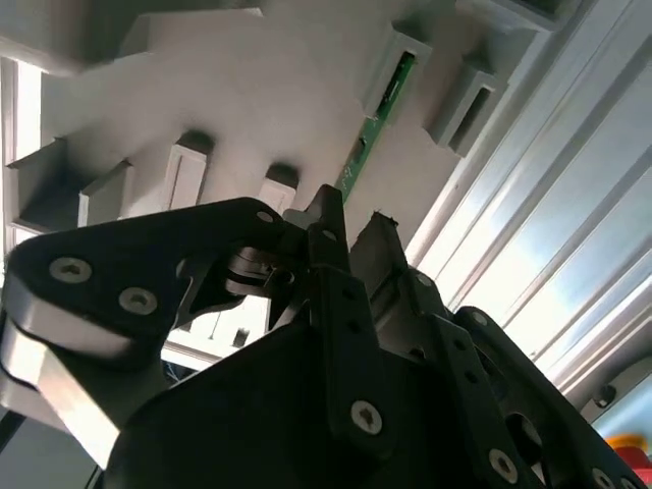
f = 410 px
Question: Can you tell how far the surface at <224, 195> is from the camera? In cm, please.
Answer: 22 centimeters

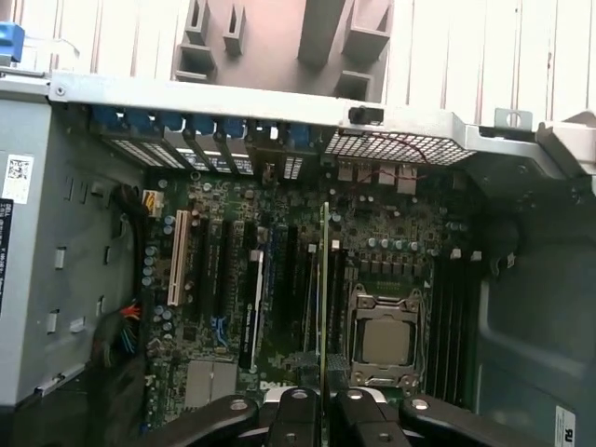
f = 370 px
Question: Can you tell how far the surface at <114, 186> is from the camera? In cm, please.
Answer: 29 centimeters

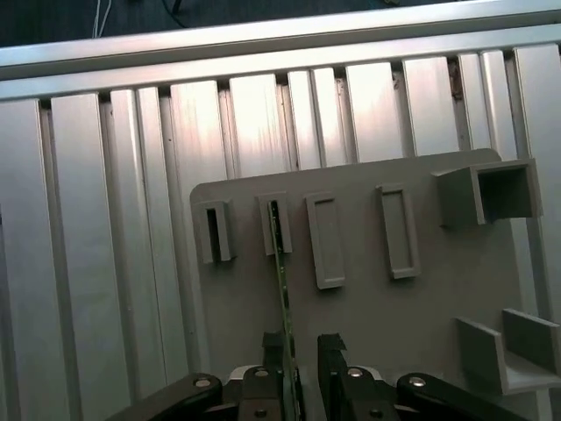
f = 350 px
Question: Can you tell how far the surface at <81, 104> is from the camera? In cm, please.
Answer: 23 centimeters

